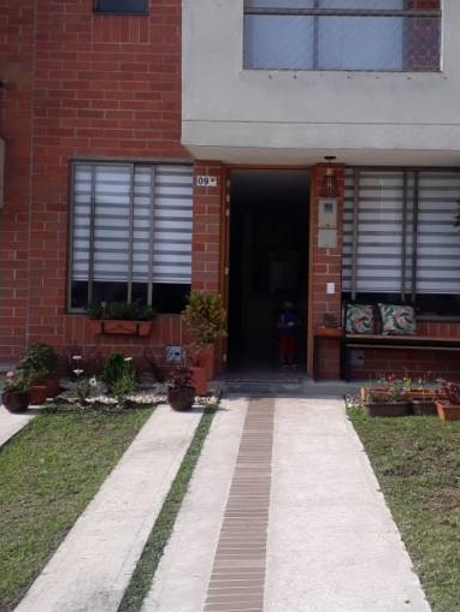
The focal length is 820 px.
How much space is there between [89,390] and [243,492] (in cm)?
364

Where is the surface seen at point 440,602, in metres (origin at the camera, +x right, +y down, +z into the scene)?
(1.05, 1.48, 4.10)

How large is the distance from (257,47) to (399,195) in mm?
2546

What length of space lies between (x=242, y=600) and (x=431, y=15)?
7.03m

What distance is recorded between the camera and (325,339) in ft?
33.3

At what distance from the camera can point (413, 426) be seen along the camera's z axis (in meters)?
7.79

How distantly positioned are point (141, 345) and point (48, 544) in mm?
5072

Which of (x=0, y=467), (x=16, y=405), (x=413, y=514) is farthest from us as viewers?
(x=16, y=405)

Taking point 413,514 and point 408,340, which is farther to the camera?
point 408,340

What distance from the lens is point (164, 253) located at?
10.4 m

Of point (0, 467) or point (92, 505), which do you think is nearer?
point (92, 505)

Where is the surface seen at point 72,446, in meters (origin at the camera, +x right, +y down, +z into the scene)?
(-1.42, 1.27, 7.59)

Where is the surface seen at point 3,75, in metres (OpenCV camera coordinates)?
(-2.84, -2.90, 10.39)

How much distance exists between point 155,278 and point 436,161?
12.3ft

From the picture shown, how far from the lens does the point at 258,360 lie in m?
12.5

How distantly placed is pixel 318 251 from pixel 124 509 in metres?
5.04

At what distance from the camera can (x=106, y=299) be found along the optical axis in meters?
10.5

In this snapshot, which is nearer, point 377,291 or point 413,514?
point 413,514

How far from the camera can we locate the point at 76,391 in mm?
9450

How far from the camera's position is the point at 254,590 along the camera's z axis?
176 inches

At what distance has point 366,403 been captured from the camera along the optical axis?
27.6ft

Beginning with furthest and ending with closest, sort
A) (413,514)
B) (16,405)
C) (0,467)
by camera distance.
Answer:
(16,405) → (0,467) → (413,514)

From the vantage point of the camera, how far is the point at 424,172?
1012 cm
